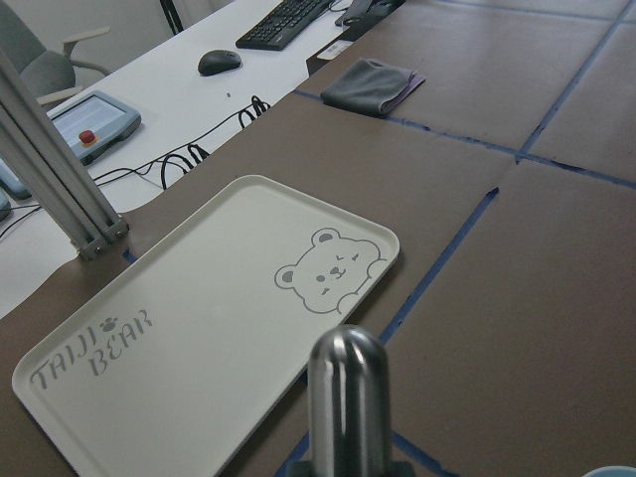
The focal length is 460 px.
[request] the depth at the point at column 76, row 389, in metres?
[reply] 0.471 m or so.
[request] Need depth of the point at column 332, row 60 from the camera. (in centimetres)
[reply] Its depth is about 85.1 cm.
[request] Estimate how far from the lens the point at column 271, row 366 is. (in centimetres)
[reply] Around 44.7 cm.
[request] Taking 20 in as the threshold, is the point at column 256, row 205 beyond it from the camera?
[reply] yes
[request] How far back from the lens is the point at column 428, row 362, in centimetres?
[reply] It's about 42.3 cm away.
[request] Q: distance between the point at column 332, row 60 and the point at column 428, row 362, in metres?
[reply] roughly 0.622 m
